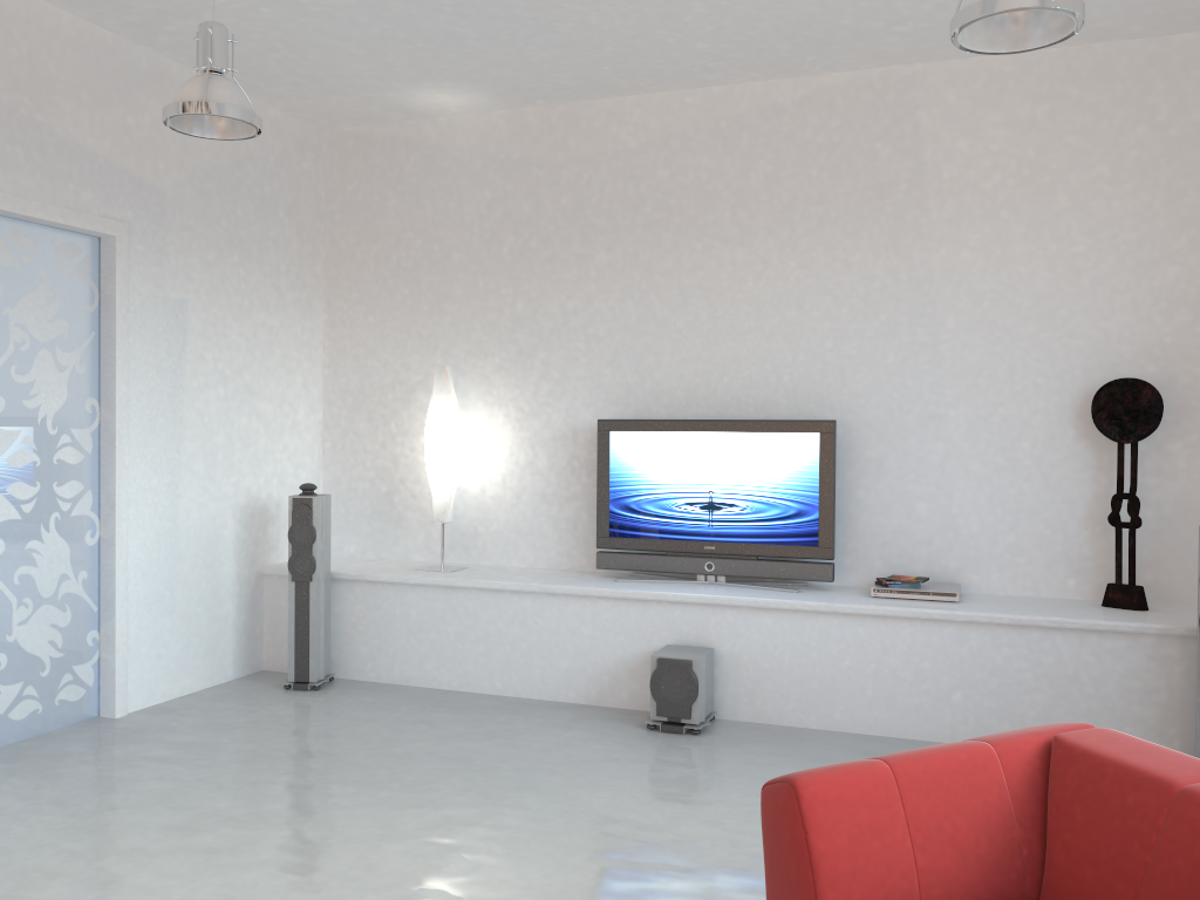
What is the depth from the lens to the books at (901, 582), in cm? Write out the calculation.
Edge pixels: (875, 581), (923, 580)
Real size across the view ~ 25.2 cm
Size in the image = sqrt((923 - 875)**2 + (581 - 580)**2) = 48 px
Focal length ~ 1040 px
Distance from the camera = focal length * real size / size in the image = 1040 * 25.2 / 48 = 546.0 cm
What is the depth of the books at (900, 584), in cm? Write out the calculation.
Edge pixels: (875, 582), (920, 586)
Real size across the view ~ 23.8 cm
Size in the image = sqrt((920 - 875)**2 + (586 - 582)**2) = 45 px
Distance from the camera = focal length * real size / size in the image = 1040 * 23.8 / 45 = 550.0 cm
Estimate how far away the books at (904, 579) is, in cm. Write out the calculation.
Edge pixels: (885, 578), (928, 581)
Real size across the view ~ 22.4 cm
Size in the image = sqrt((928 - 885)**2 + (581 - 578)**2) = 43 px
Distance from the camera = focal length * real size / size in the image = 1040 * 22.4 / 43 = 541.8 cm
